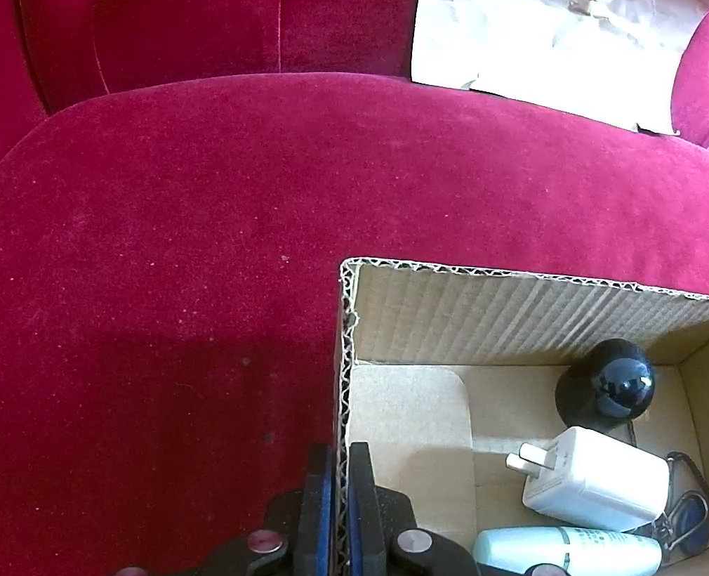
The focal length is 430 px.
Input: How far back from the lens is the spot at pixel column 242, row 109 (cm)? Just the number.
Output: 31.3
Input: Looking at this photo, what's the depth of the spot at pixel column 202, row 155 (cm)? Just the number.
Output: 27.5
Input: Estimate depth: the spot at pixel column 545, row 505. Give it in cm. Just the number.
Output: 13.9
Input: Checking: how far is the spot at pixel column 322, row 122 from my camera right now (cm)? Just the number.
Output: 30.3
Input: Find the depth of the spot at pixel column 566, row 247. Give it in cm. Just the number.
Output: 24.4
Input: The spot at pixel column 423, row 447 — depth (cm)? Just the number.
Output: 16.5
